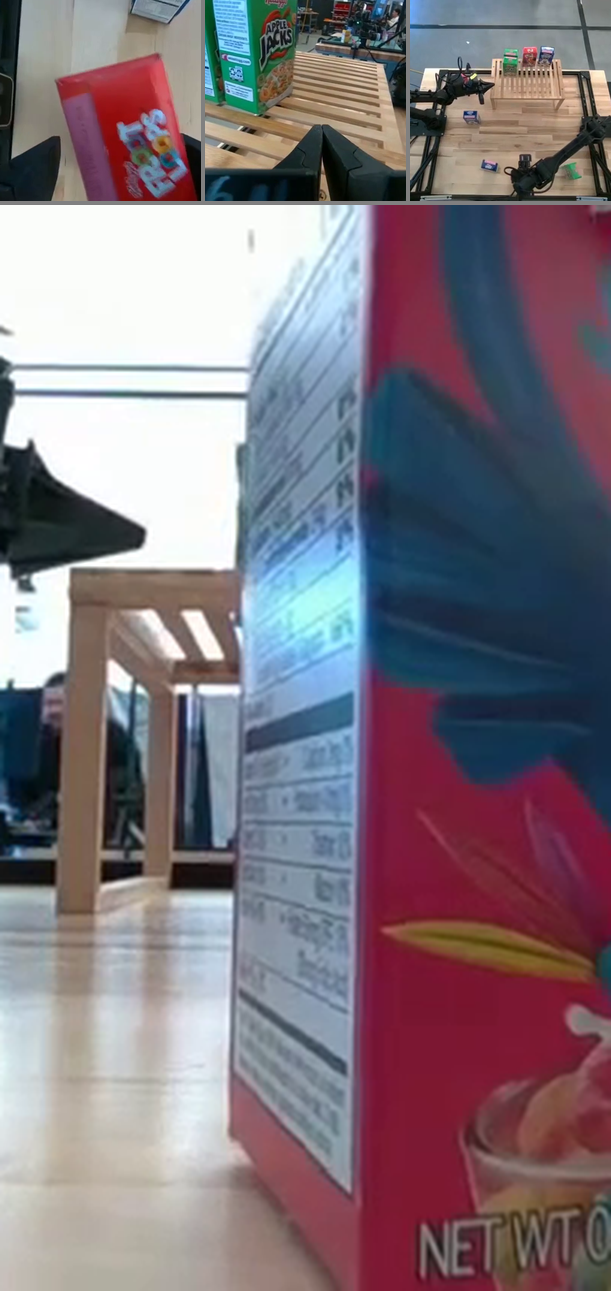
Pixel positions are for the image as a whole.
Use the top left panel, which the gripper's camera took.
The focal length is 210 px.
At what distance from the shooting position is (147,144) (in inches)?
2.97

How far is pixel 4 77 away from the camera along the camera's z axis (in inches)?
6.79

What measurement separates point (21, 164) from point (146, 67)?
56 millimetres

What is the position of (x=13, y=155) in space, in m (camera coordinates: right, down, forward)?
(-0.081, 0.052, 0.194)

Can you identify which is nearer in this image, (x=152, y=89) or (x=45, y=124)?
(x=152, y=89)

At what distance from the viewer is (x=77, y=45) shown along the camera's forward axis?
0.202 metres

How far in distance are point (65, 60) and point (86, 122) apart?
13.5 centimetres

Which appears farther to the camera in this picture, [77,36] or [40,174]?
[77,36]

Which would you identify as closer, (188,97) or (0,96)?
(0,96)

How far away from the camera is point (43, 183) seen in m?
0.079

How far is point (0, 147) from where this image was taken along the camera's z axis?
19.3 cm

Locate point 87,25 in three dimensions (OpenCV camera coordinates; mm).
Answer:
(-13, -72, 204)

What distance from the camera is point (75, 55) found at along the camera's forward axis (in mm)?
202

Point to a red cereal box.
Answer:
(125, 142)

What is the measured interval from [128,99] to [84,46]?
13.8 cm

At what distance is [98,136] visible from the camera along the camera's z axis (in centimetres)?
7.7

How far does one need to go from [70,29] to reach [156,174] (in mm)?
167

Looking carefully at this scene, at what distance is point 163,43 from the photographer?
204 mm
